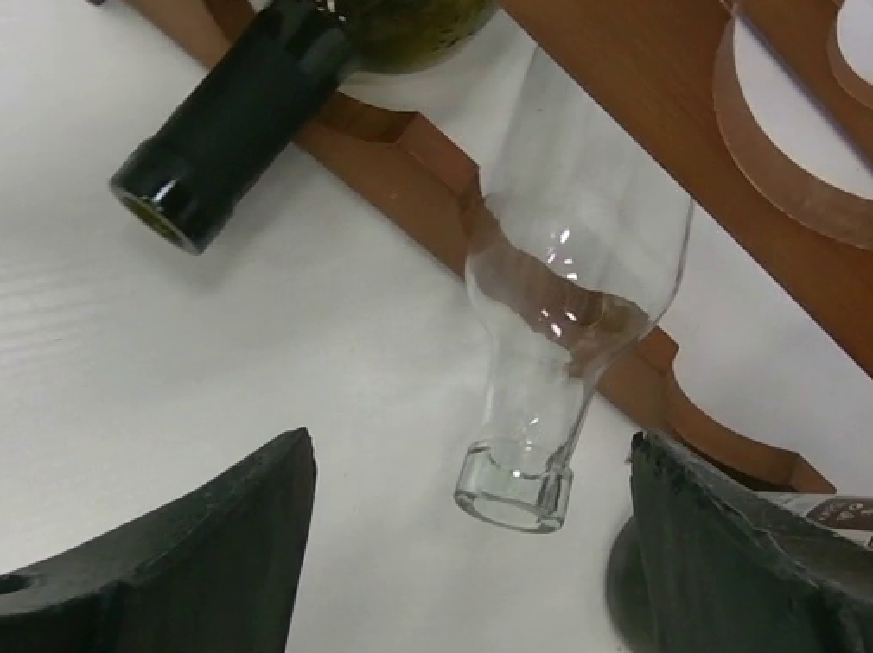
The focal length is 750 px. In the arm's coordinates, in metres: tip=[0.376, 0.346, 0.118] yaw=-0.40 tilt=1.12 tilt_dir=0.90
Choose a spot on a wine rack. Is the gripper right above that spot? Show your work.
Wine rack: pixel (856, 273)
Where the gripper would land: (310, 459)
Error right in the picture ≈ 0.084 m
Error up in the picture ≈ 0.041 m
Picture right, in the arm's axes = (cos(yaw), sin(yaw)) = (cos(-0.40), sin(-0.40)) = (0.921, -0.389)
Picture up, in the arm's axes = (-sin(yaw), cos(yaw)) = (0.389, 0.921)
Move = error right · picture right + error up · picture up = 0.084 · (0.921, -0.389) + 0.041 · (0.389, 0.921) = (0.093, 0.005) m
Goal = tip + move = (0.376, 0.346) + (0.093, 0.005) = (0.469, 0.351) m
Length of the move = √(0.093² + 0.005²) = 0.093 m
Lined up (within 0.02 m)? 0.093 ≥ 0.02, so no
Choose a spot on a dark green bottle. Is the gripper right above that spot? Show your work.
Dark green bottle: pixel (270, 88)
Where the gripper would land: (310, 459)
Error right in the picture ≈ -0.030 m
Error up in the picture ≈ 0.098 m
Picture right, in the arm's axes = (cos(yaw), sin(yaw)) = (cos(-0.40), sin(-0.40)) = (0.921, -0.389)
Picture up, in the arm's axes = (-sin(yaw), cos(yaw)) = (0.389, 0.921)
Move = error right · picture right + error up · picture up = -0.030 · (0.921, -0.389) + 0.098 · (0.389, 0.921) = (0.010, 0.102) m
Goal = tip + move = (0.376, 0.346) + (0.010, 0.102) = (0.386, 0.448) m
Length of the move = √(0.010² + 0.102²) = 0.102 m
Lined up (within 0.02 m)? 0.102 ≥ 0.02, so no
